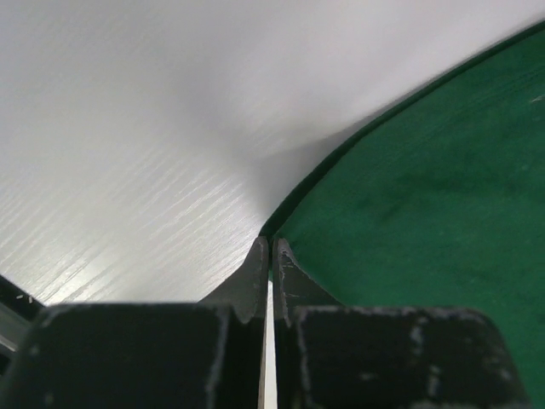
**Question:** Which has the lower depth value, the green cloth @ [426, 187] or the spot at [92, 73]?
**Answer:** the spot at [92, 73]

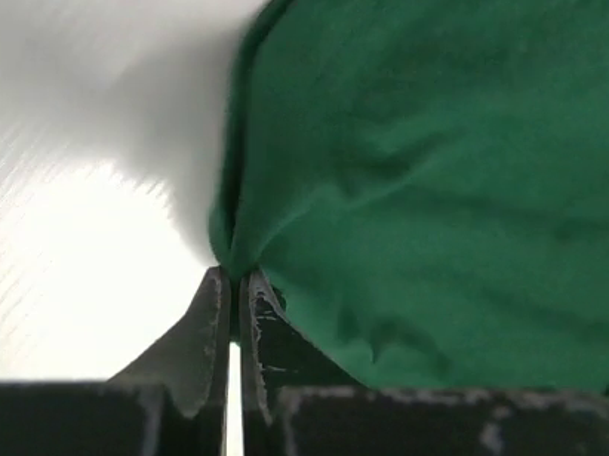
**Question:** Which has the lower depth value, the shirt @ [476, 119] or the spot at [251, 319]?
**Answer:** the spot at [251, 319]

